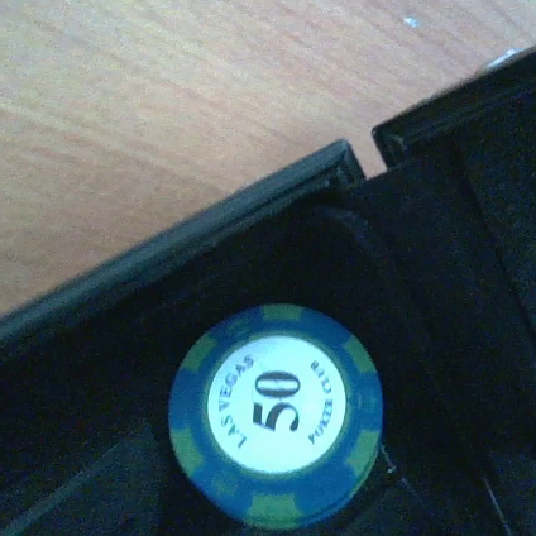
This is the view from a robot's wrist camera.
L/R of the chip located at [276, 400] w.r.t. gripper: left
